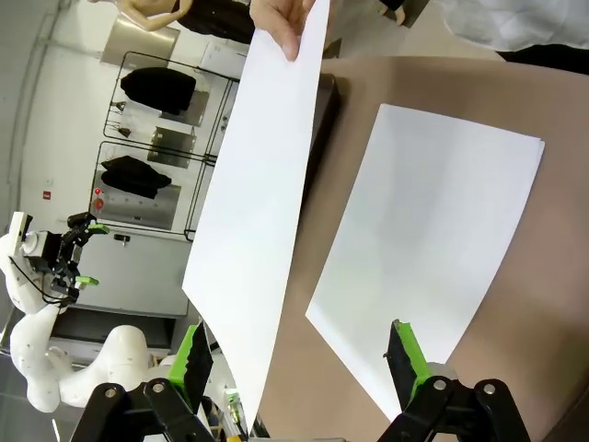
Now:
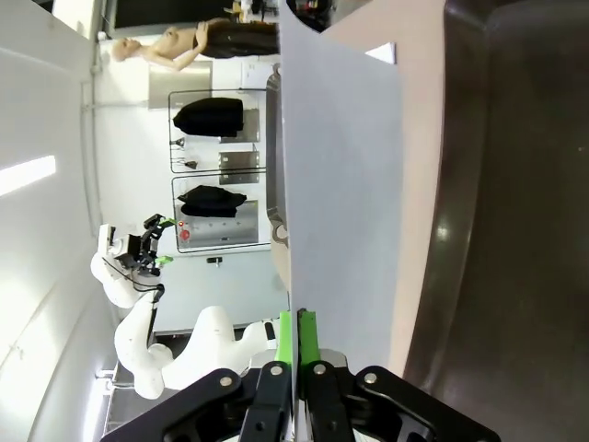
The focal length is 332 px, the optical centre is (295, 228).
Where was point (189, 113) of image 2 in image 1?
[138, 78]
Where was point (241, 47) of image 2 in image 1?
[222, 27]
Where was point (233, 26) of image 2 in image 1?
[223, 1]
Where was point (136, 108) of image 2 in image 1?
[89, 57]
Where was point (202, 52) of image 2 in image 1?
[179, 18]
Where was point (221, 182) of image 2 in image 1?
[149, 158]
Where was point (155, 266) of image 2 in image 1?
[74, 286]
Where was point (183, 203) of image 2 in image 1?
[105, 170]
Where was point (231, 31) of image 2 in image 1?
[218, 7]
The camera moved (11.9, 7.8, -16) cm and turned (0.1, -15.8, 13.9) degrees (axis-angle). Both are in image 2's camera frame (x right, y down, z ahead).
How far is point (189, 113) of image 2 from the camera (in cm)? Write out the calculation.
Same point in image 1: (138, 78)
Lens distortion: too large to triangulate
Estimated depth ≈ 361.9 cm
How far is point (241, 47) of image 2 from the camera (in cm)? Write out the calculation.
Same point in image 1: (222, 27)
Lens distortion: too large to triangulate
Estimated depth ≈ 185.7 cm
